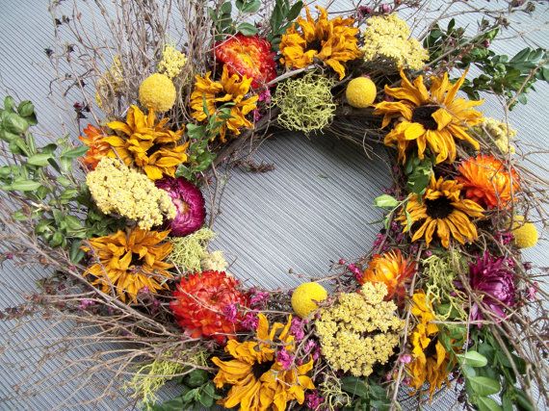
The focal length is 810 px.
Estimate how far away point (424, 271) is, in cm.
67.8
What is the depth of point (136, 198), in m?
0.627
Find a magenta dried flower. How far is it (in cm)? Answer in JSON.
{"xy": [492, 284], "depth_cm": 65.1}
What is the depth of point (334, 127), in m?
0.766
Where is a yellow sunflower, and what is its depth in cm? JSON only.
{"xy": [427, 348], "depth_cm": 66.1}
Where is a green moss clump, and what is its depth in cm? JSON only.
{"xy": [305, 103], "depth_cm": 72.5}
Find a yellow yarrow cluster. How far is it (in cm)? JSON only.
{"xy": [359, 330], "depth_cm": 64.3}
